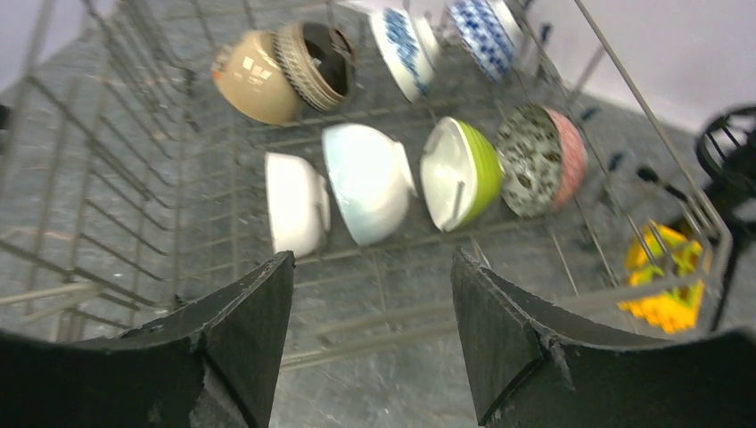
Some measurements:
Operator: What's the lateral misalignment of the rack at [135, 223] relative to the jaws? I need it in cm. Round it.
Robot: 29 centimetres left
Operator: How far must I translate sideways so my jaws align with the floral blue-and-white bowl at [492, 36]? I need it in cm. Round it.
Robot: 13 centimetres right
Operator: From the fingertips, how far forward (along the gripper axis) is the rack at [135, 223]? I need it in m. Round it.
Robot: approximately 0.21 metres
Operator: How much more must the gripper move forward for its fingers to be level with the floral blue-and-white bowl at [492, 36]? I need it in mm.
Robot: approximately 351 millimetres
